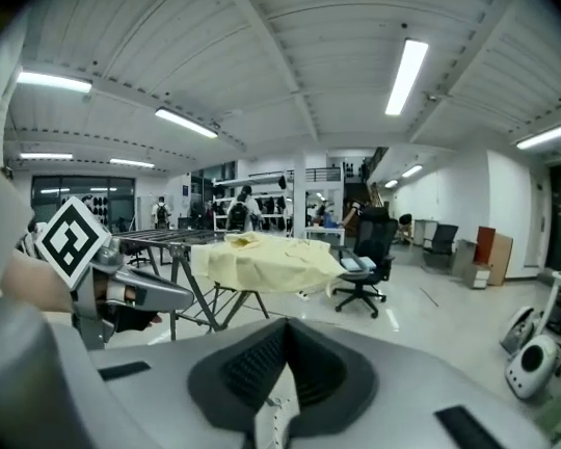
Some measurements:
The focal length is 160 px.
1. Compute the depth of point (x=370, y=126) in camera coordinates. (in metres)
2.674 m
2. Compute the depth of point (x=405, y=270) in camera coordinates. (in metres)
2.439 m
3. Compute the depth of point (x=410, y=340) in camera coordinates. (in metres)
0.847 m
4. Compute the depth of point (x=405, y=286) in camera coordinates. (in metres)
1.828 m
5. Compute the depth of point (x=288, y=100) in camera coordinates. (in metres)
2.227 m
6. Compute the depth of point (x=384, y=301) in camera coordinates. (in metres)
1.505 m
